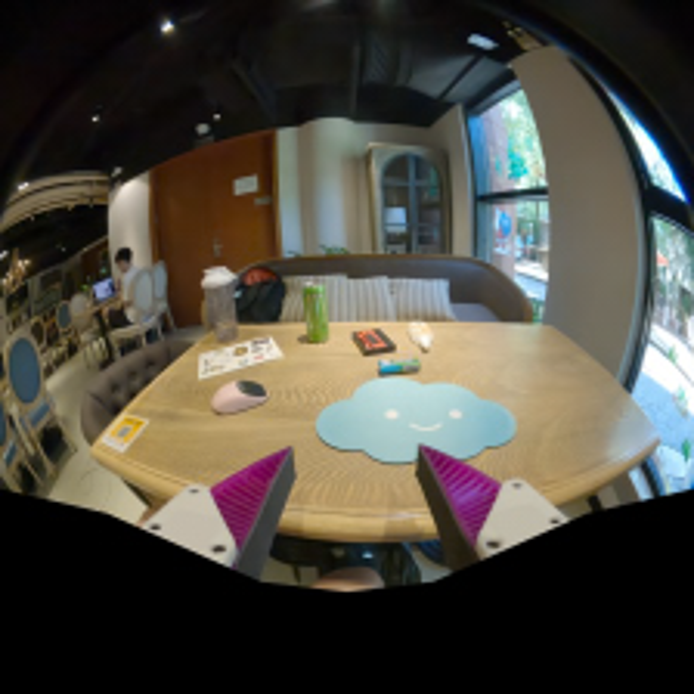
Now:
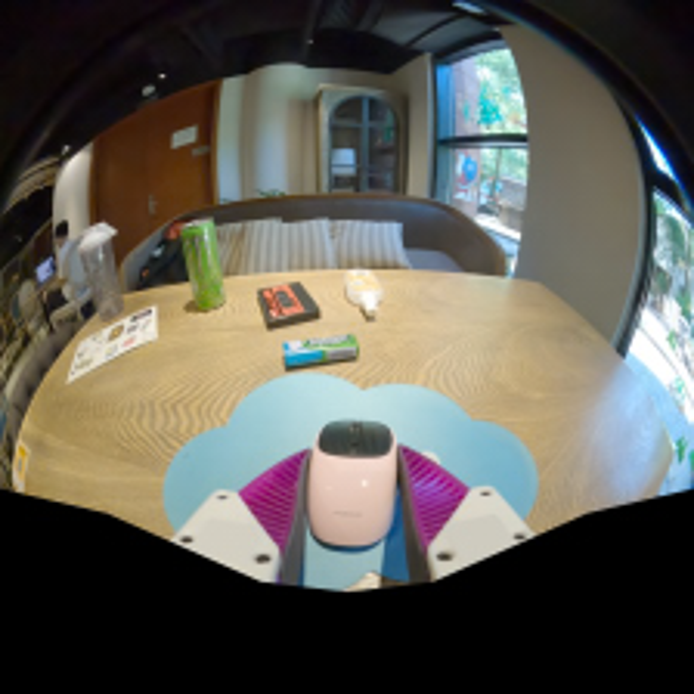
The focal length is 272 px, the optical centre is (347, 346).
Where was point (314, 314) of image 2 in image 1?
[393, 348]
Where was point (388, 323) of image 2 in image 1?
[437, 354]
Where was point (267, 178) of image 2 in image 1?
[328, 232]
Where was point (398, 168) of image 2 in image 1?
[443, 225]
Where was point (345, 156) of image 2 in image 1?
[397, 215]
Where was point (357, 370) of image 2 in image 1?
[420, 376]
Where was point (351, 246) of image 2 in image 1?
[407, 301]
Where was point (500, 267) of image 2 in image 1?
[528, 316]
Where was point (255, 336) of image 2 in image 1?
[356, 359]
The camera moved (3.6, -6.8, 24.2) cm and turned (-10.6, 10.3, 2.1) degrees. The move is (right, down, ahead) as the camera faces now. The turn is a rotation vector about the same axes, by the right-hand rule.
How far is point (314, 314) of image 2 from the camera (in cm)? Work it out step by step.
In image 1: (393, 348)
Lens distortion: small
Without the rotation = (393, 348) rotated by (10.6, -10.3, -2.1) degrees = (343, 297)
Parallax in x = 343 - 314 = 29 px
Pixels from centre = 343 - 347 = -4 px
Depth = (focal length * move right - pixels from centre * move ahead) / parallax = (272 * 3.6 - (-4) * 24.2) / 29 = (979.2 - (-96.8)) / 29 = 1076 / 29 = 37.1 cm
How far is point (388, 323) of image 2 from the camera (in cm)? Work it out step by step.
In image 1: (437, 354)
Lens distortion: small
Without the rotation = (437, 354) rotated by (10.6, -10.3, -2.1) degrees = (385, 302)
Parallax in y = 302 - 323 = -21 px
Pixels from centre = 302 - 346 = -44 px
Depth = (focal length * move down - pixels from centre * move ahead) / parallax = (272 * (-6.8) - (-44) * 24.2) / (-21) = (-1849.6 - (-1064.8)) / (-21) = -784.8 / (-21) = 37.4 cm
